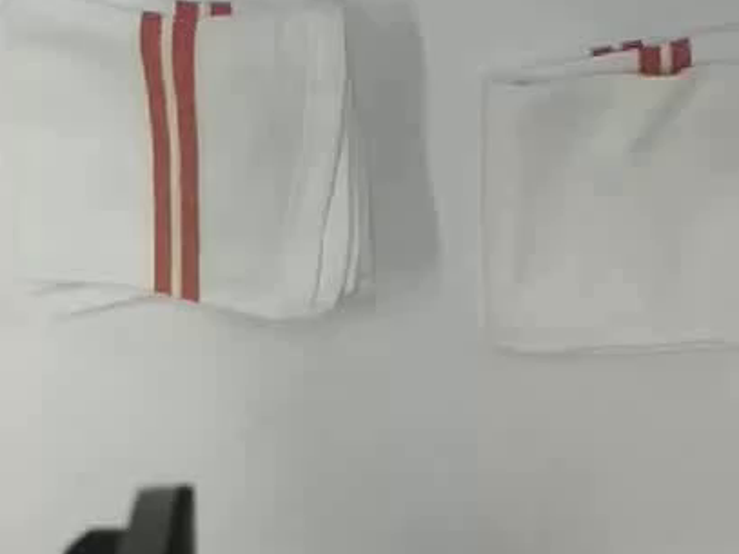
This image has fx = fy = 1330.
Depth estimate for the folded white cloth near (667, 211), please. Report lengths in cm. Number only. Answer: 66.7
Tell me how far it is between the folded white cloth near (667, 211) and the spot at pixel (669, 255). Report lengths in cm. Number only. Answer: 2.3
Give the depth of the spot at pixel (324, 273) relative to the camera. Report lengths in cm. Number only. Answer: 61.2
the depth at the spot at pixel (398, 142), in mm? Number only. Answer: 661
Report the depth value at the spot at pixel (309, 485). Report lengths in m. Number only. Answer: 0.739
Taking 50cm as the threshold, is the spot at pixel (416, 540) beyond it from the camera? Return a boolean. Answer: true
